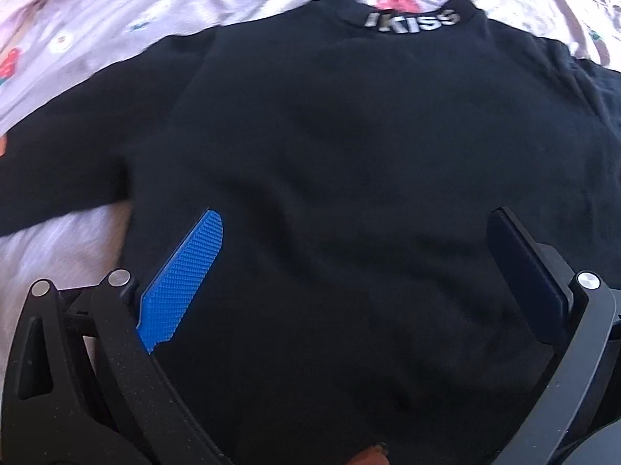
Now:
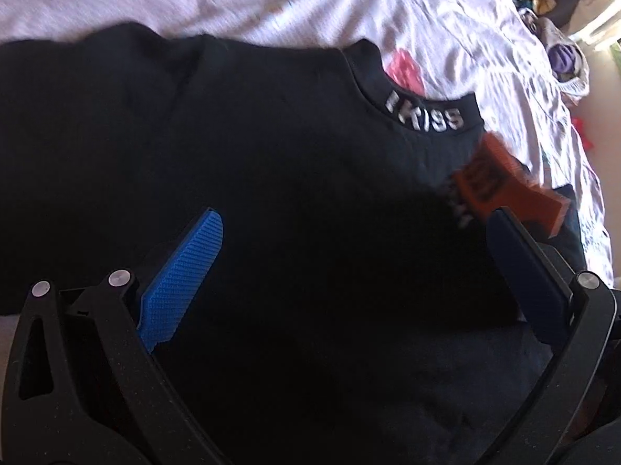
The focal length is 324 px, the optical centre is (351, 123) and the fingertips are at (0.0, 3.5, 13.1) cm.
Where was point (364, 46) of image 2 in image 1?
out of view
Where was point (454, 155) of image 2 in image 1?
[456, 43]
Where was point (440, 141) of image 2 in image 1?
[435, 36]
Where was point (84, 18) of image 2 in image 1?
[142, 46]
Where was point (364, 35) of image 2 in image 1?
out of view
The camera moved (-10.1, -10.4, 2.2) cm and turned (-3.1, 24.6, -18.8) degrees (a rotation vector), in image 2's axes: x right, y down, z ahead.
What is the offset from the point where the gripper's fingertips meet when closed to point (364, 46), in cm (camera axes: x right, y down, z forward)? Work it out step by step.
Match in image 1: out of view, so can't triangulate
Estimated depth ≈ 24.5 cm
Right of the camera = (x - centre x) * depth / focal length = (364 - 351) * 24.5 / 324 = 1.0 cm
Down from the camera = (y - centre y) * depth / focal length = (46 - 123) * 24.5 / 324 = -5.8 cm
Offset = (right, down, depth) - fingertips = (1.0, -5.8, 24.5) - (0.0, 3.5, 13.1) = (1.0, -9.3, 11.4) cm
Would closing now pinch that exact spot? no
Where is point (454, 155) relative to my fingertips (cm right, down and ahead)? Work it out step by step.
Match in image 1: (456, 43)
Lens distortion: small
With the camera's turn undone = (456, 43) rotated by (3.1, -24.6, 18.8) degrees = (338, 44)
Parallax in x = 338 - 454 = -116 px
Pixels from centre = 338 - 351 = -13 px
Depth = (focal length * move right - pixels from centre * move ahead) / parallax = (324 * (-10.1) - (-13) * 2.2) / (-116) = (-3272.4 - (-28.6)) / (-116) = -3243.8 / (-116) = 28.0 cm
Right of the camera ≈ 9.2 cm
Down from the camera ≈ 2.9 cm
Offset = (right, down, depth) - fingertips = (9.2, 2.9, 28.0) - (0.0, 3.5, 13.1) = (9.2, -0.6, 14.9) cm
Would closing now pinch that exact spot? no
